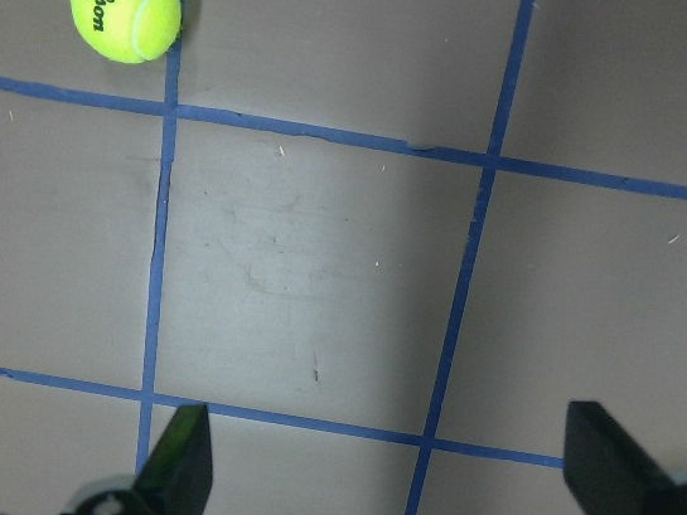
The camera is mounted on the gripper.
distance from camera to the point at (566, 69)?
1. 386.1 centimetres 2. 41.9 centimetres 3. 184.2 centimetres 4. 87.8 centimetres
2.
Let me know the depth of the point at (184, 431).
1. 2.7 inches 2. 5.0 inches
2.
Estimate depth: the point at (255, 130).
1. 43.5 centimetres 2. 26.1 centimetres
1.
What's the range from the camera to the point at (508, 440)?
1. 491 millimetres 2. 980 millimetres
1.
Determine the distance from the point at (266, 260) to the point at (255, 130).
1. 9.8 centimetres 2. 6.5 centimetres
1.
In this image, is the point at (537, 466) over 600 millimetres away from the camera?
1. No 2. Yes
1.
